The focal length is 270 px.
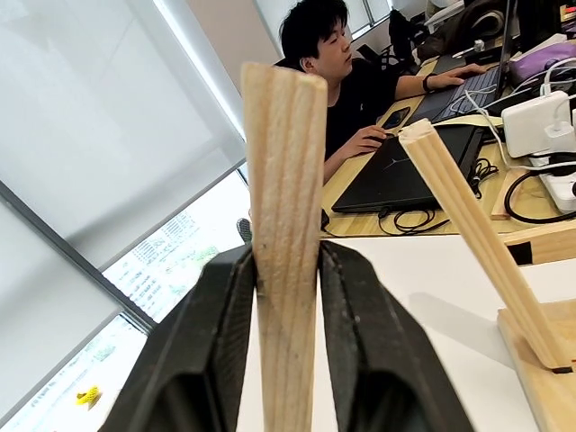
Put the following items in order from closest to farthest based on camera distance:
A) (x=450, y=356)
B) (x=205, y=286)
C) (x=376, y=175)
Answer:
(x=205, y=286), (x=450, y=356), (x=376, y=175)

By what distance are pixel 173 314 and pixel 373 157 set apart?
0.773 metres

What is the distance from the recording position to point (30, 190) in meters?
1.089

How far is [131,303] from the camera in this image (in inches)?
50.82

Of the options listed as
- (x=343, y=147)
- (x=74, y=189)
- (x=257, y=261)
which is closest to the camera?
(x=257, y=261)

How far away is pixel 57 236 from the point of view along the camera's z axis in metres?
1.122

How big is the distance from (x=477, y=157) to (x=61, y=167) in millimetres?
1487

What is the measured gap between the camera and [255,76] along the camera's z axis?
7.7cm

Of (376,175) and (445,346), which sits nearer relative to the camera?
(445,346)

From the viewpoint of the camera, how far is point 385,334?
5.8cm

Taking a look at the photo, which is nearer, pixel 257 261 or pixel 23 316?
pixel 257 261

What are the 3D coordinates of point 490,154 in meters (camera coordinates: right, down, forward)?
(0.393, -0.151, 0.531)

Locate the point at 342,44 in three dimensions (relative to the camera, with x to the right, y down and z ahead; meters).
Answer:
(0.178, -0.608, 0.888)

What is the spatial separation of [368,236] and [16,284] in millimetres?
1298

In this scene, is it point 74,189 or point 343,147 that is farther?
point 74,189

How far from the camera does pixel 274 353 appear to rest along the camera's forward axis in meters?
0.099

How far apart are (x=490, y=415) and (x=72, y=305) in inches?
55.91

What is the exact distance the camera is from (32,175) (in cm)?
109.8

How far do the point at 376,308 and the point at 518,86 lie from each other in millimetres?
901

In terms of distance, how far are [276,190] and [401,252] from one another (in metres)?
0.396

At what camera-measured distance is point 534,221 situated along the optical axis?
0.355m

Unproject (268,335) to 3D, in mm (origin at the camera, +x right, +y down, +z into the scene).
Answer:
(-7, 37, 98)

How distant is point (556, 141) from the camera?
0.379 m
